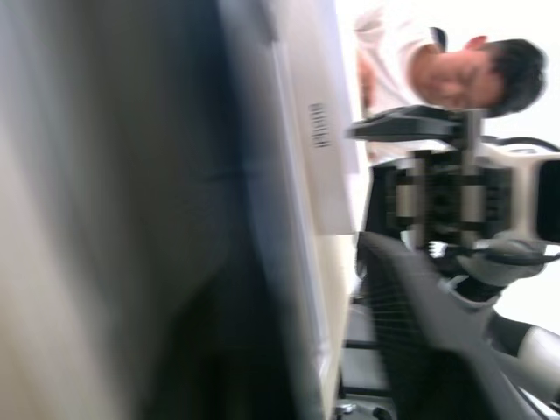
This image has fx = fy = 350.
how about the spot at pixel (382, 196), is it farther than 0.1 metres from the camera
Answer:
yes
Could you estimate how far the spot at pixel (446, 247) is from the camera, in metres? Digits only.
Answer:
0.189
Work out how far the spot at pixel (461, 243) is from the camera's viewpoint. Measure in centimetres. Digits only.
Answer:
18.1
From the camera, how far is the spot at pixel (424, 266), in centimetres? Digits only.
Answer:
7.4
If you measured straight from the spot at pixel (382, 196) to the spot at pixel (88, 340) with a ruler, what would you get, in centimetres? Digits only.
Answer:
17.9
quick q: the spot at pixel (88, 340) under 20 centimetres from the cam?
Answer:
yes
